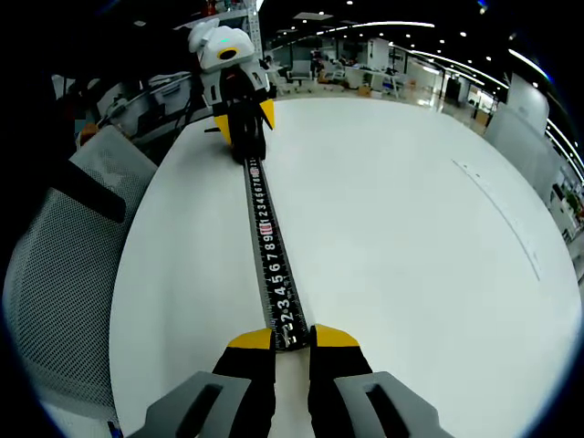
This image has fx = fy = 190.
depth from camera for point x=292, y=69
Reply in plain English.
It's 2.82 m away.
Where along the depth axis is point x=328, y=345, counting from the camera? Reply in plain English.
About 0.08 m.
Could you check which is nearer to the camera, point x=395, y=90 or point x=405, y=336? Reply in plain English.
Point x=405, y=336.
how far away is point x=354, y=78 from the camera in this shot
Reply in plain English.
About 3.07 m from the camera.
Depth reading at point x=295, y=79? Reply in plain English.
It's 3.06 m away.
